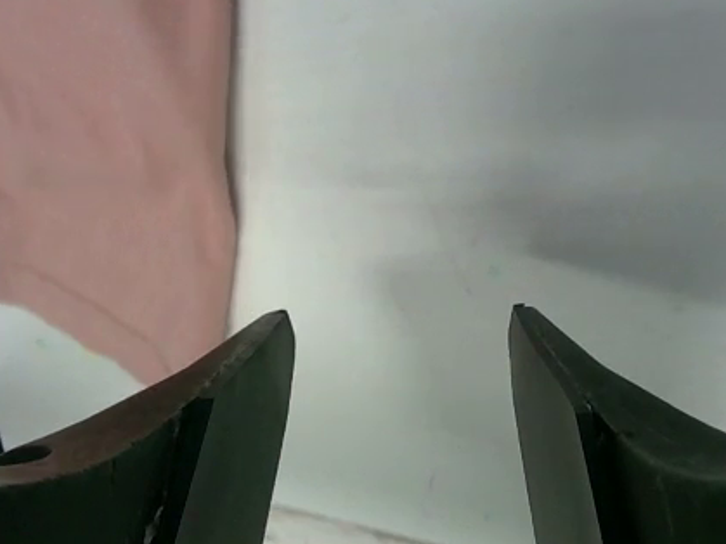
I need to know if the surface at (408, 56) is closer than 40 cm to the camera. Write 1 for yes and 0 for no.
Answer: 1
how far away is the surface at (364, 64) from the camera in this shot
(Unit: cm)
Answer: 15.9 cm.
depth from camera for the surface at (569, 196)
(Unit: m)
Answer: 0.151 m.
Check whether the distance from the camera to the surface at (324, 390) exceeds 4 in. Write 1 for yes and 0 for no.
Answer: 1
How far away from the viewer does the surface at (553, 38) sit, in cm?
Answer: 13.3 cm.
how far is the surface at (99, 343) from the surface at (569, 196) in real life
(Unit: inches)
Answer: 8.6 in.
